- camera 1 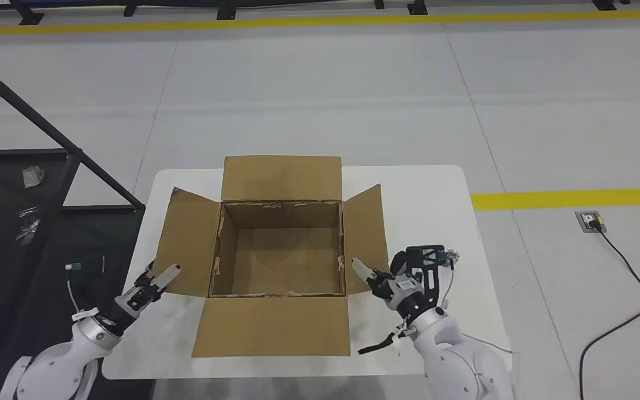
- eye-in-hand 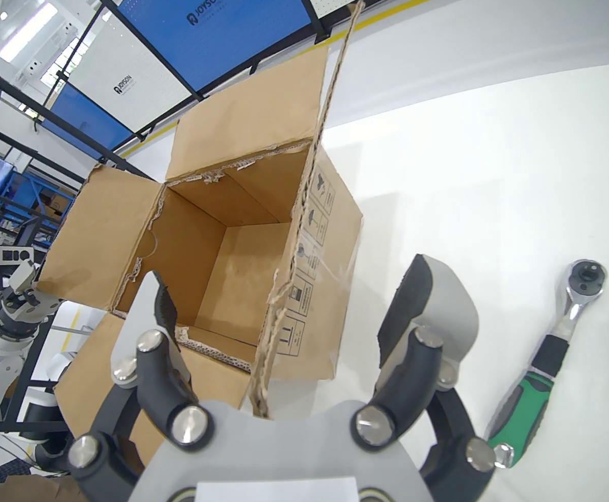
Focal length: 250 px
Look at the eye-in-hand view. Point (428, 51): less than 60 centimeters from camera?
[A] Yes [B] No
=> [B] No
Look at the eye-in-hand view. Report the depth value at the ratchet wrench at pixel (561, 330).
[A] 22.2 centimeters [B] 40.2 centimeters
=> [A] 22.2 centimeters
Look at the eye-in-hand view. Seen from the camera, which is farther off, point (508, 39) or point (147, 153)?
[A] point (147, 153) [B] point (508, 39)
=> [A] point (147, 153)
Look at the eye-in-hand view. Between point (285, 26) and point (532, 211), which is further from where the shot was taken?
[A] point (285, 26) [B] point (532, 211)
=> [A] point (285, 26)
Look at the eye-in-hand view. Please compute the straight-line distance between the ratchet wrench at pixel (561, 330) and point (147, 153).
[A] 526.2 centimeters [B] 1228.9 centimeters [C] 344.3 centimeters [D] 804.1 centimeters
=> [C] 344.3 centimeters
